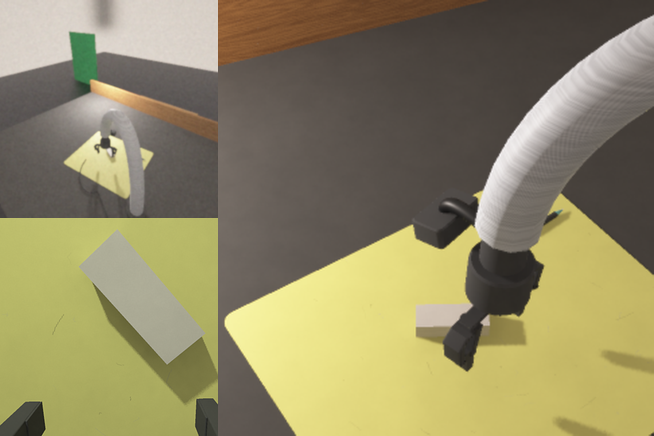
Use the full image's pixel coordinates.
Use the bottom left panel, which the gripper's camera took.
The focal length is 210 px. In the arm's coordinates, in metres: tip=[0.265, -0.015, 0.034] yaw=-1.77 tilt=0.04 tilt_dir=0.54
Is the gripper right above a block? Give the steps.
Block: pixel (141, 297)
Spot straight below the gripper: (126, 379)
Offset right in the image ≈ 0.011 m
Offset up in the image ≈ 0.057 m
Image right, in the arm's axes = (cos(yaw), sin(yaw)) = (cos(-1.77), sin(-1.77)) = (-0.198, -0.980)
Image up, in the arm's axes = (-sin(yaw), cos(yaw)) = (0.980, -0.198)
Move = offset right × image right + offset up × image up = 0.011 × (-0.198, -0.980) + 0.057 × (0.980, -0.198) = (0.054, -0.022) m
New position = tip + move = (0.265, -0.015) + (0.054, -0.022) = (0.319, -0.037) m
Distance to move = √(0.054² + (-0.022)²) = 0.058 m
Lined up (within 0.02 m)? 0.058 ≥ 0.02, so no
